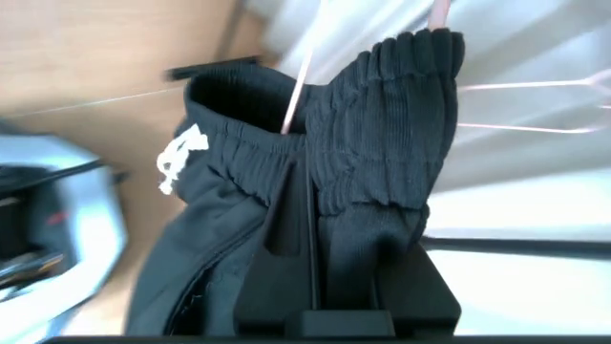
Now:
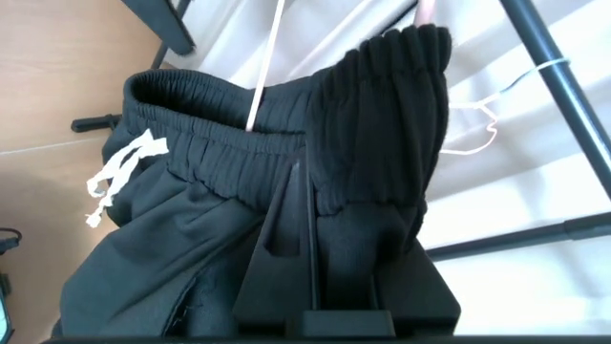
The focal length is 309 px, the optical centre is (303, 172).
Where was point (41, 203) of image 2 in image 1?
[145, 142]
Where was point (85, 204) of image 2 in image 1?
hidden
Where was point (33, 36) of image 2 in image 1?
out of view
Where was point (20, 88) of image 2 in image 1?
[128, 40]
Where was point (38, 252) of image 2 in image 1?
[143, 183]
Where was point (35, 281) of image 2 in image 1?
[142, 206]
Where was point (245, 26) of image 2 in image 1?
out of view
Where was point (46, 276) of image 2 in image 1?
[149, 203]
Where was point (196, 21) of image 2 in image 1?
out of view
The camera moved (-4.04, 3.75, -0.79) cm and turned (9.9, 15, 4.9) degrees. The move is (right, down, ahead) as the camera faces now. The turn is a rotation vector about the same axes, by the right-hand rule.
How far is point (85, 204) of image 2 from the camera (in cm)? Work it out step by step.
In image 1: hidden, so can't triangulate
Depth ≈ 101.6 cm
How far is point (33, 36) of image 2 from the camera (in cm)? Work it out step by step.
In image 1: out of view, so can't triangulate
Depth ≈ 107.5 cm
